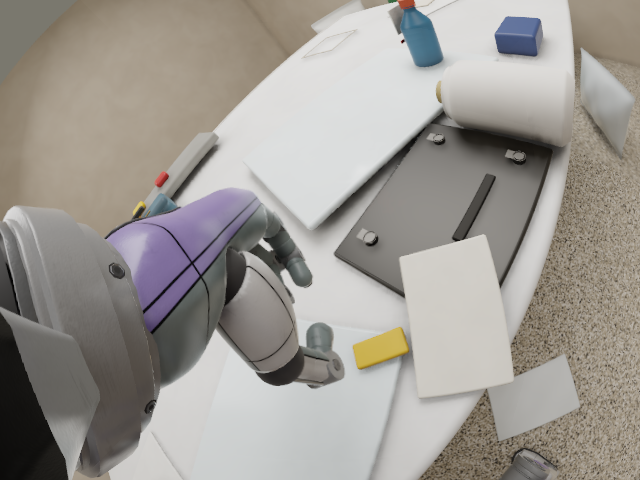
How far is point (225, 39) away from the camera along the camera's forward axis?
8.925ft

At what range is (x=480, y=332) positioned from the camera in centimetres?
20.7

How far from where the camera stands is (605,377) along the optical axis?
48.6 cm

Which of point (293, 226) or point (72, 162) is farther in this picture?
point (72, 162)

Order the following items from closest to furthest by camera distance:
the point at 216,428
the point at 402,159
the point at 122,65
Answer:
the point at 216,428, the point at 402,159, the point at 122,65

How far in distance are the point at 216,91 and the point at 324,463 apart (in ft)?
11.902

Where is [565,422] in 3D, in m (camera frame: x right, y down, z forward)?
(0.776, 0.577, 0.503)

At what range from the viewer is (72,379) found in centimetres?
1.8

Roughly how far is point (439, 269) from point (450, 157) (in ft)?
0.575

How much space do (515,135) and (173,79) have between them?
3424mm

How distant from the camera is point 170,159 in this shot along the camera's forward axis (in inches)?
113.19

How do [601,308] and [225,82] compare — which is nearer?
[601,308]

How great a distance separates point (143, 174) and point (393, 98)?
3.160m

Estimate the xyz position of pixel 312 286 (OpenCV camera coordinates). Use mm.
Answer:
(-10, 60, 358)

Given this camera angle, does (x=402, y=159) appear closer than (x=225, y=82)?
Yes

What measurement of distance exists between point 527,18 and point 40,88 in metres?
3.704

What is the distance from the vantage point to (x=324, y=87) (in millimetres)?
686

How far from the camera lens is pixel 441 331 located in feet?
0.741

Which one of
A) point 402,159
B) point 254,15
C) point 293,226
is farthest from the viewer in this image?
point 254,15

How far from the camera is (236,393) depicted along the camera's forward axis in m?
0.315

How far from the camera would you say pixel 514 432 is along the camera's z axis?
58.6 cm

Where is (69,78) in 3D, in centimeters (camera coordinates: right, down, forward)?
(-261.7, -168.7, 173.2)

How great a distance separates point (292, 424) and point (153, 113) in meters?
3.357
